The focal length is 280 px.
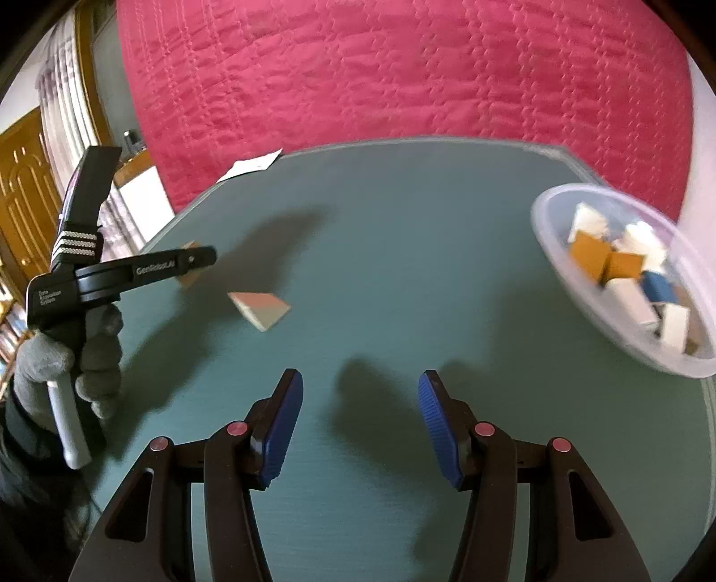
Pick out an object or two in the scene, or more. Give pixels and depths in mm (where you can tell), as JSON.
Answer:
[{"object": "green mat", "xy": [403, 223], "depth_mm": 250}, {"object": "clear plastic bowl", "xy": [560, 263]}]

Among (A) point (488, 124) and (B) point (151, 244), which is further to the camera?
(A) point (488, 124)

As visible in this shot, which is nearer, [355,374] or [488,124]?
[355,374]

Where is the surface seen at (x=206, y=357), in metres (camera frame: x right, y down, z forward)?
(-0.112, 0.040, 0.179)

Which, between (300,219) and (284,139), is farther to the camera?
(284,139)

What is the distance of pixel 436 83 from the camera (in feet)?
1.356

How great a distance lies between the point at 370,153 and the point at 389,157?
5.6cm

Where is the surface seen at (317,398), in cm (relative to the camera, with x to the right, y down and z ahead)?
(-2.3, 5.2, 14.4)

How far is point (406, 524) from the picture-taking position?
90 mm

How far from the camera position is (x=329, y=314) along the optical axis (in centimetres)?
18.7

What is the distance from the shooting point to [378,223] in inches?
10.14

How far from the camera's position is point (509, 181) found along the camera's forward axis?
28.7 cm

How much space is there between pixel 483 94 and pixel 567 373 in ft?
1.831

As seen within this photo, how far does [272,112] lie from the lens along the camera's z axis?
1.726ft

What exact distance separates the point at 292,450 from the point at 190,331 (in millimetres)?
144

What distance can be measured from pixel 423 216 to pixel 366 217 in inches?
2.26

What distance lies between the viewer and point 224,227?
33.7 centimetres

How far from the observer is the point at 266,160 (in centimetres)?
53.6
